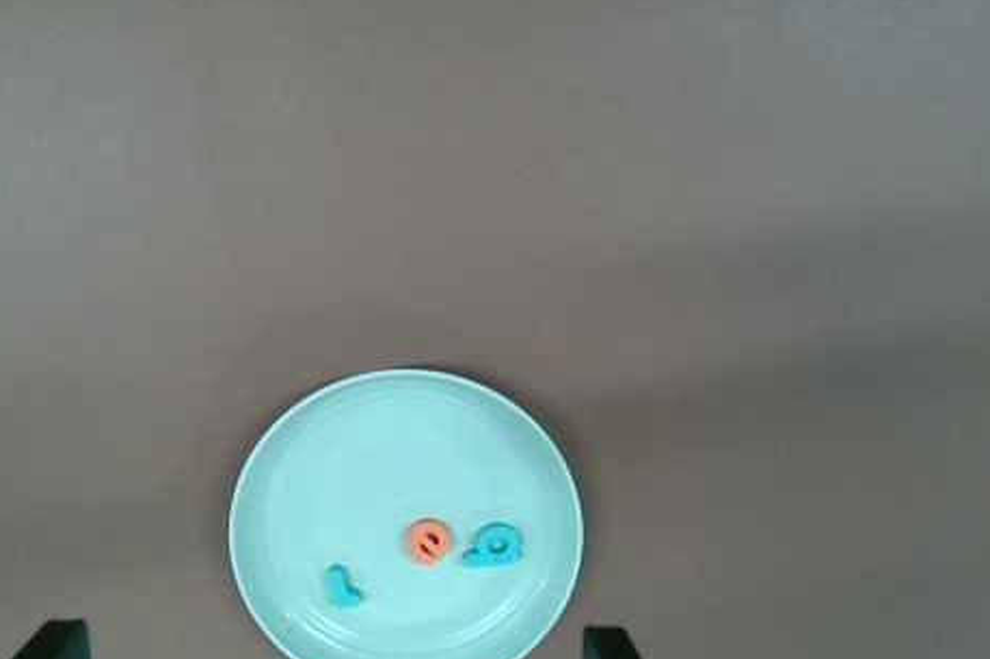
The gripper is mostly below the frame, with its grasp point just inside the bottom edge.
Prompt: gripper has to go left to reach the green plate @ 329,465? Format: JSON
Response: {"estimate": true}

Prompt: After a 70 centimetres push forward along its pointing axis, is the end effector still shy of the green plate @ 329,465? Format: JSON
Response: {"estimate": false}

